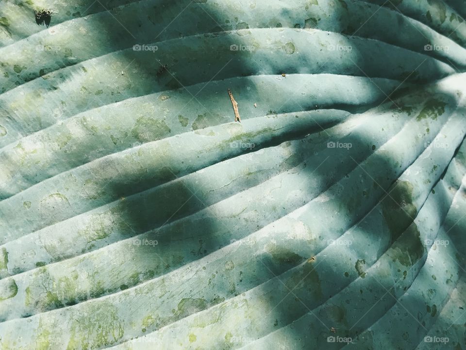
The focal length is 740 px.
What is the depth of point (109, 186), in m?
0.331
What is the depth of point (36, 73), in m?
0.330
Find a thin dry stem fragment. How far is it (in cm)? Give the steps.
Location: (234, 107)
Endpoints: (229, 89), (240, 122)
Span in pixels = √((240 - 229)² + (122 - 89)²) = 35 px
Physical span ≈ 1.6 cm
Depth = focal length · physical span / span in pixels = 740 · 1.6 / 35 = 33.8 cm
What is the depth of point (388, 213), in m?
0.356
